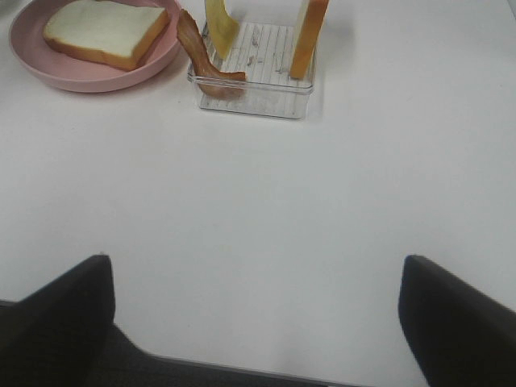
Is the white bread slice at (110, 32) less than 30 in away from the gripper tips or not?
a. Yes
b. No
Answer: a.
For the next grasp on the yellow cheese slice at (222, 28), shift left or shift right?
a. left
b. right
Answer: a.
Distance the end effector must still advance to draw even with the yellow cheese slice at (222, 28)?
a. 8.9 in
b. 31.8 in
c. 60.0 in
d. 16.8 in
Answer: d.
